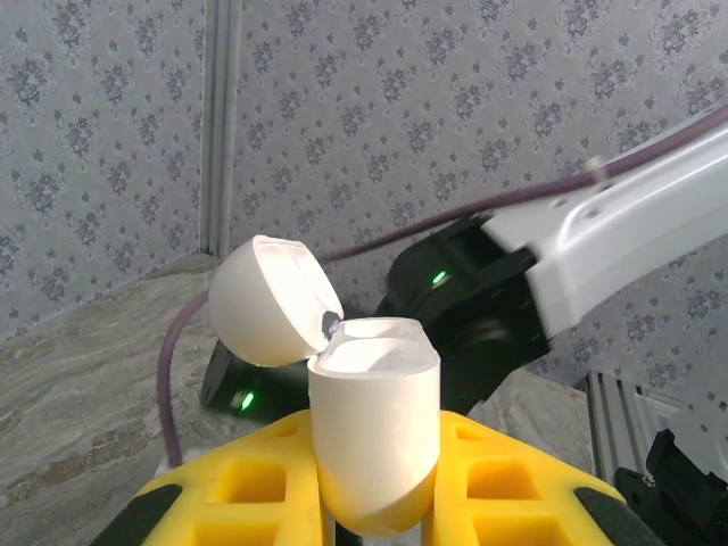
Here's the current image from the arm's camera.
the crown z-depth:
can't see any crown
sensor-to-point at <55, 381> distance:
50 cm
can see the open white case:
yes
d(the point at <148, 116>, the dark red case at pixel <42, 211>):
not found
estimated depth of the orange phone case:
not visible
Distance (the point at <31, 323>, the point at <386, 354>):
69 cm
